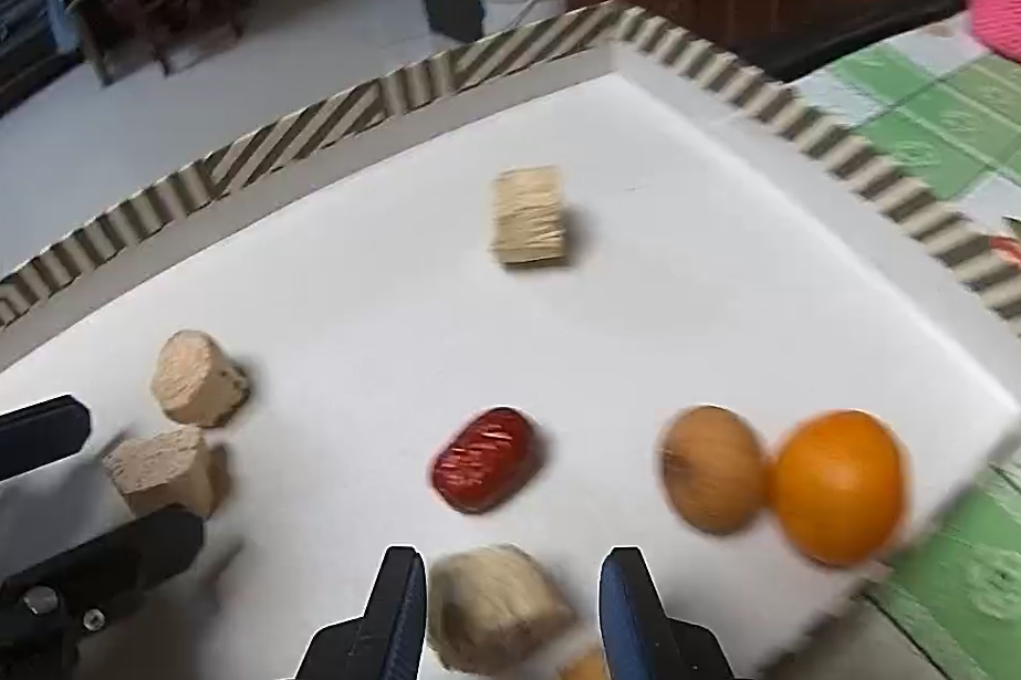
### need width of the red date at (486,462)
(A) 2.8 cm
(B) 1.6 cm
(A) 2.8 cm

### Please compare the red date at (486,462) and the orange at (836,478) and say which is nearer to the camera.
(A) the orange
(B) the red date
(A) the orange

